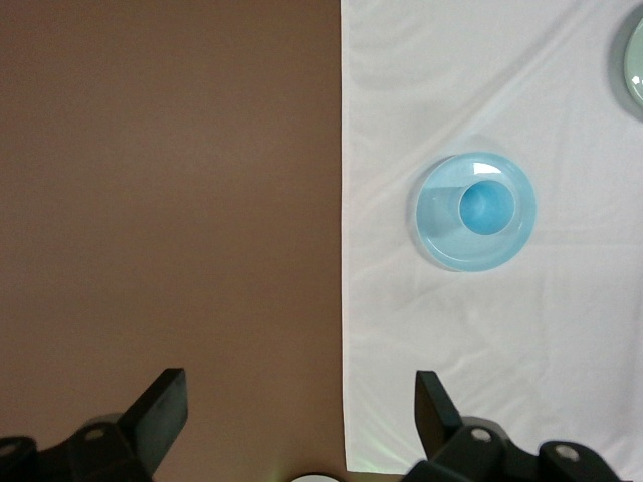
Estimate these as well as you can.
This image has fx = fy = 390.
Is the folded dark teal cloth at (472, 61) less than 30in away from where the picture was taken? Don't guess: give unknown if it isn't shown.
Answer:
unknown
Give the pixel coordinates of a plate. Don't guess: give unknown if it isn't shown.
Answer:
(445, 241)
